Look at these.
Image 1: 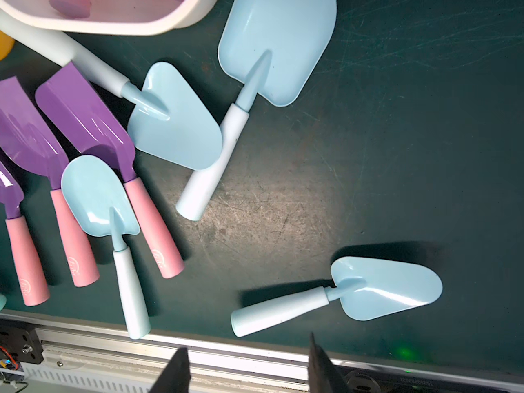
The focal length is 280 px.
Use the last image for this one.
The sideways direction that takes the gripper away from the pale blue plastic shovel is left.
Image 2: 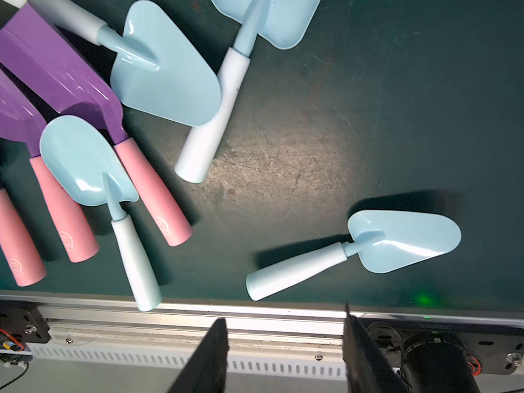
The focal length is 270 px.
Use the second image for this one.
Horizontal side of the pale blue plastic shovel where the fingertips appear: left
